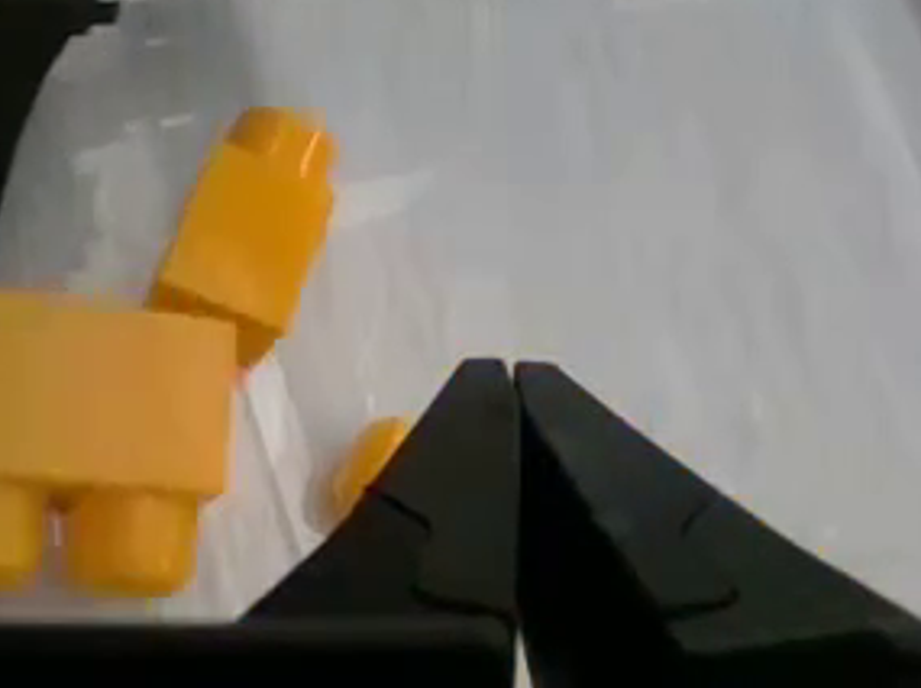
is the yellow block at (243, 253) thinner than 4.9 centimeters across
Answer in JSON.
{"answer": true}
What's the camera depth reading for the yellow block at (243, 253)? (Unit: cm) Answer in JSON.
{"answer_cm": 23.5}
